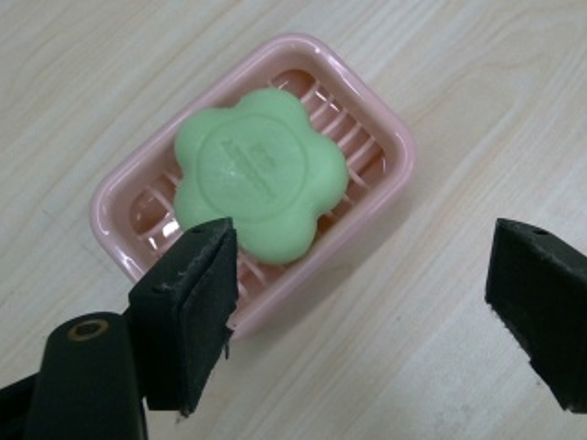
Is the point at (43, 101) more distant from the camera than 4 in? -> yes
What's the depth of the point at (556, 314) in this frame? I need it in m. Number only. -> 0.072
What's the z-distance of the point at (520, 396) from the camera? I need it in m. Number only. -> 0.171
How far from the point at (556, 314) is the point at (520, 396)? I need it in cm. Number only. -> 12.9
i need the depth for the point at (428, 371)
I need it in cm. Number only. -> 17.6
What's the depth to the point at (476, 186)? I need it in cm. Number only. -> 18.5
